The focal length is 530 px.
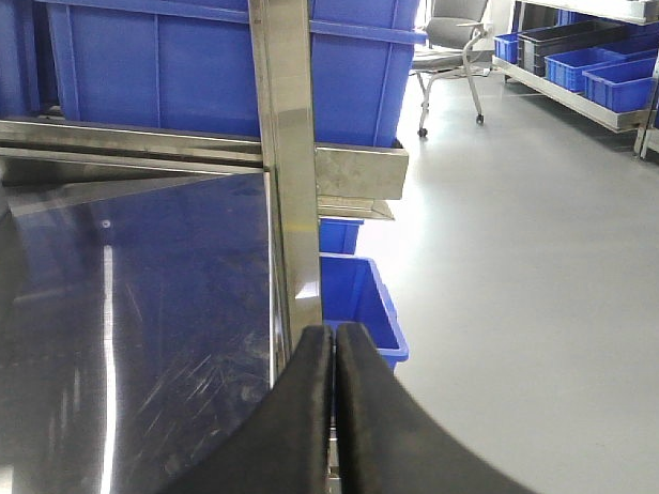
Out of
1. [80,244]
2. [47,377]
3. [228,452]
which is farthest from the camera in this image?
[80,244]

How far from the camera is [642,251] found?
197.9 cm

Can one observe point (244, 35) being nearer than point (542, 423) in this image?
Yes

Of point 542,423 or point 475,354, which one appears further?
point 475,354

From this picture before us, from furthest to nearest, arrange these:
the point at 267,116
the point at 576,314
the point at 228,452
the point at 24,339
the point at 576,314
the point at 267,116
the point at 24,339
the point at 228,452

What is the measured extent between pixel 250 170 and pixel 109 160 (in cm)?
17.0

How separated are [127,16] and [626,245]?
196.8 centimetres

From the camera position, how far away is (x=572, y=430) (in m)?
1.26

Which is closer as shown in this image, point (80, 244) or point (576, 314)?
point (80, 244)

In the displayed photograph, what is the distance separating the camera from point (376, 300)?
1164 mm

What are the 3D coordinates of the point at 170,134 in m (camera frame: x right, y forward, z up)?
(-0.199, 0.659, 0.141)

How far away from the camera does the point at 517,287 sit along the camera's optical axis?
5.878 ft

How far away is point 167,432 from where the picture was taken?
0.30 metres

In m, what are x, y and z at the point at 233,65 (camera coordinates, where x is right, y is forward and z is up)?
(-0.122, 0.668, 0.231)

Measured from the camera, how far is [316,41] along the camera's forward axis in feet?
2.19

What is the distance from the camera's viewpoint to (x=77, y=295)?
1.361ft

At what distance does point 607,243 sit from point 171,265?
198.8 centimetres

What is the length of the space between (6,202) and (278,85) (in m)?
0.31

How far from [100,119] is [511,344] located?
4.115ft

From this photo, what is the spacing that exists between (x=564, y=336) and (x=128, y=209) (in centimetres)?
137.3

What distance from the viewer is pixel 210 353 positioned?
0.35 meters

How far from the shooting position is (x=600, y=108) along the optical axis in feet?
9.75

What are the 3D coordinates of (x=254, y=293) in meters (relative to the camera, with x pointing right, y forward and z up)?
(-0.059, 0.414, -0.036)
